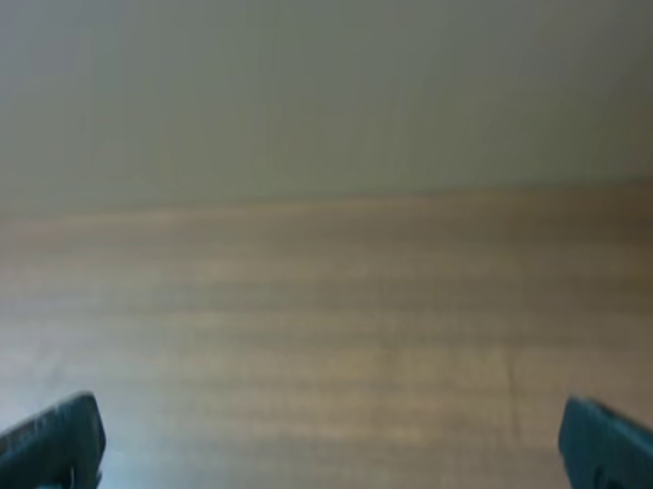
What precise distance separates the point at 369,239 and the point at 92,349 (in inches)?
13.14

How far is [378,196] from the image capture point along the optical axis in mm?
680

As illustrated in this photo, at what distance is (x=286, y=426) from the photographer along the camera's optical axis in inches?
15.62

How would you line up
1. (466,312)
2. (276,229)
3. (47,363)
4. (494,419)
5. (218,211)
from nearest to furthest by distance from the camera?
(494,419) → (466,312) → (47,363) → (276,229) → (218,211)

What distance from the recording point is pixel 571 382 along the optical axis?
38.7 centimetres

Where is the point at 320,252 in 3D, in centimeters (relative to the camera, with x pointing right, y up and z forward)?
(-0.6, -1.0, 59.2)

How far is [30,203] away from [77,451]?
2.716 feet

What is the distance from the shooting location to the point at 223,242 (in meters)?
0.645

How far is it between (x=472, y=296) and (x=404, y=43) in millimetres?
304

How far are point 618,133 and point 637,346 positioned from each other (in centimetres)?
30.6

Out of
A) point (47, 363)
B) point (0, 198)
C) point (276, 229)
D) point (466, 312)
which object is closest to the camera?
point (466, 312)

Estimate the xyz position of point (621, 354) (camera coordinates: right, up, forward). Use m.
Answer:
(0.255, -0.095, 0.401)

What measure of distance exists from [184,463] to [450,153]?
47.6 centimetres

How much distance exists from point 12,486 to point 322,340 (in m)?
0.406

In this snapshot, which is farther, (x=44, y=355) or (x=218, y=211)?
(x=218, y=211)

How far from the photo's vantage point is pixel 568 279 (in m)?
0.486

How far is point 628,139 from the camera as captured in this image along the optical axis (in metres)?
0.587

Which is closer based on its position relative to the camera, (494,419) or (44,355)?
(494,419)

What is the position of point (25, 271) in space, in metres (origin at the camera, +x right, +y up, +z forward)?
(-0.407, -0.037, 0.658)

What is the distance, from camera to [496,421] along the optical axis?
36.9 cm

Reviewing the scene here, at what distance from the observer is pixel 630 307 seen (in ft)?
1.448

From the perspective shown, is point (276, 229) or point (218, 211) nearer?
point (276, 229)

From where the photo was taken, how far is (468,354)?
0.428 metres
